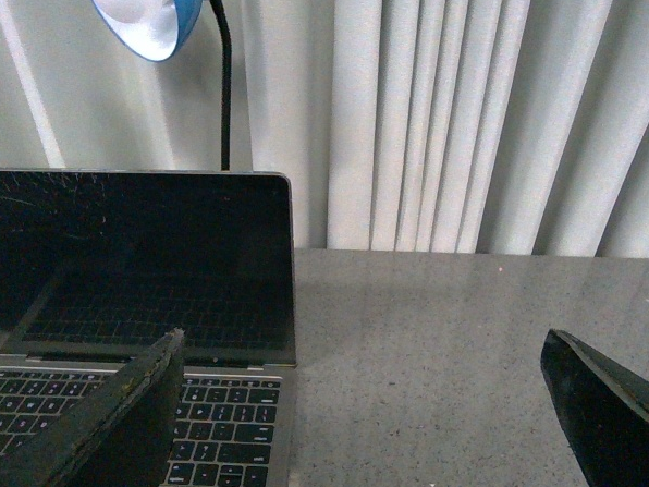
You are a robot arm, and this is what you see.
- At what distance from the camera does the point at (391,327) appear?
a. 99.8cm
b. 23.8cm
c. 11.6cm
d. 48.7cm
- d.
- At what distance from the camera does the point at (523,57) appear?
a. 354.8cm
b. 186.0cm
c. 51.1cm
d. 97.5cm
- c.
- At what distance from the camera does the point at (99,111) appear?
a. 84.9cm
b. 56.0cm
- b.
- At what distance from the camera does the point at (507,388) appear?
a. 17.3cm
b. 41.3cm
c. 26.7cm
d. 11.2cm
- b.
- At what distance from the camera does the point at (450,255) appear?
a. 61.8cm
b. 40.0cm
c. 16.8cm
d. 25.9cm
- a.
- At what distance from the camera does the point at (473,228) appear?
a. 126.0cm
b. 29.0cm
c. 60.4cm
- c.
